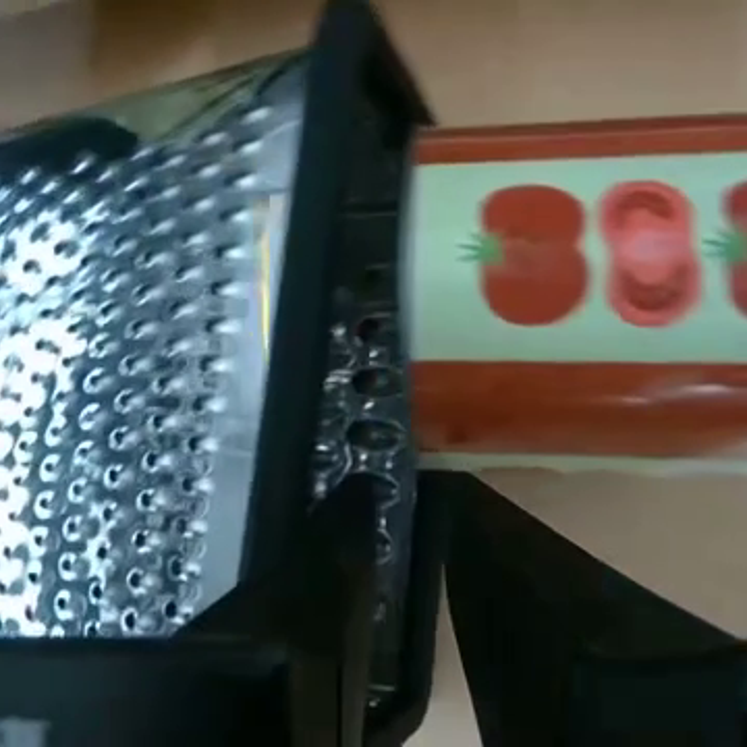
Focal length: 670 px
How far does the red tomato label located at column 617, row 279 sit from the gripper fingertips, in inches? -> About 1.8 inches straight-line.
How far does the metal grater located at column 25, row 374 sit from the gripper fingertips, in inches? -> About 2.9 inches straight-line.
